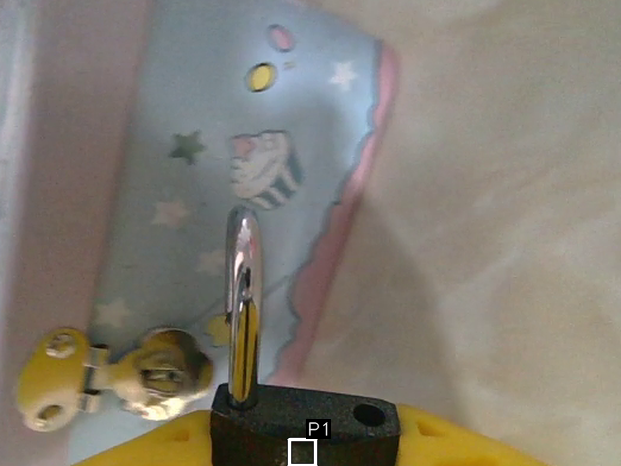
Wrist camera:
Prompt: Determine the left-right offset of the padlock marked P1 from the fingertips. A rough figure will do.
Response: 2 millimeters right

